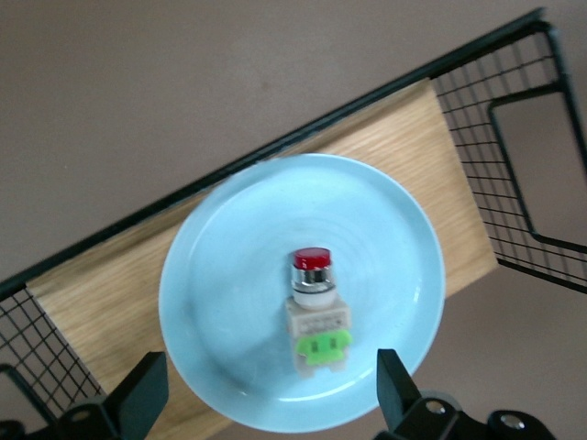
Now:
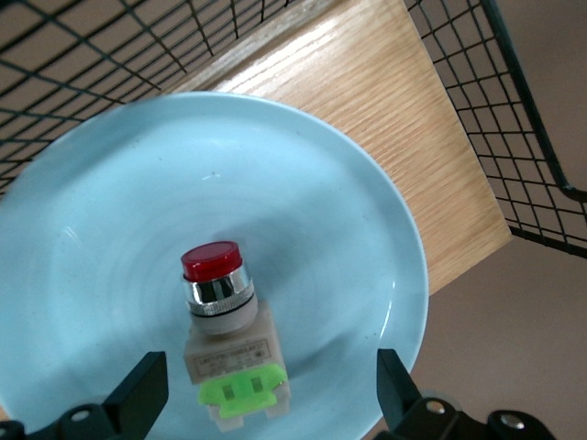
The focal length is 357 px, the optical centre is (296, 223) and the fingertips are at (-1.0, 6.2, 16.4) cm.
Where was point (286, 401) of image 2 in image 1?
[346, 360]
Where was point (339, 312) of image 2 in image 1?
[381, 305]
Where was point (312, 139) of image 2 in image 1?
[378, 187]
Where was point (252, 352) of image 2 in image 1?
[334, 320]
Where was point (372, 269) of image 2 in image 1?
[406, 278]
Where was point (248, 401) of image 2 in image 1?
[325, 354]
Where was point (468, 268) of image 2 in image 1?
[468, 283]
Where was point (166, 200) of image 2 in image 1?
[281, 217]
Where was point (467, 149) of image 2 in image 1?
[472, 203]
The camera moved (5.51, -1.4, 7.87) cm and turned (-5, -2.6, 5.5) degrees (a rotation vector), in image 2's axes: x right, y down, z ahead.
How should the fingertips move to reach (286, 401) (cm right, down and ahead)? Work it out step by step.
In image 1: (346, 360)
Lens distortion: small
Without the rotation = (346, 360) rotated by (5, 2.6, -5.5) degrees = (372, 320)
Parallax in x = 372 - 286 = 86 px
Pixels from centre = 372 - 296 = 76 px
Depth = (focal length × move right - pixels from centre × move ahead) / parallax = (357 × 5.51 - 76 × 7.87) / 86 = (1967.07 - 598.12) / 86 = 1368.95 / 86 = 15.9 cm
Right of the camera = (x - centre x) × depth / focal length = (286 - 296) × 15.9 / 357 = -0.4 cm
Down from the camera = (y - centre y) × depth / focal length = (401 - 223) × 15.9 / 357 = 7.9 cm
Offset = (right, down, depth) - fingertips = (-0.4, 7.9, 15.9) - (-1.0, 6.2, 16.4) = (0.6, 1.7, -0.5) cm
Between the fingers? maybe
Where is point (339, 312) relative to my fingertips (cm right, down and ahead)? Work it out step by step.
In image 1: (381, 305)
Lens distortion: small
Without the rotation = (381, 305) rotated by (5, 2.6, -5.5) degrees = (403, 264)
Parallax in x = 403 - 339 = 64 px
Pixels from centre = 403 - 296 = 107 px
Depth = (focal length × move right - pixels from centre × move ahead) / parallax = (357 × 5.51 - 107 × 7.87) / 64 = (1967.07 - 842.09) / 64 = 1124.98 / 64 = 17.6 cm
Right of the camera = (x - centre x) × depth / focal length = (339 - 296) × 17.6 / 357 = 2.1 cm
Down from the camera = (y - centre y) × depth / focal length = (312 - 223) × 17.6 / 357 = 4.4 cm
Offset = (right, down, depth) - fingertips = (2.1, 4.4, 17.6) - (-1.0, 6.2, 16.4) = (3.1, -1.8, 1.2) cm
Between the fingers? maybe
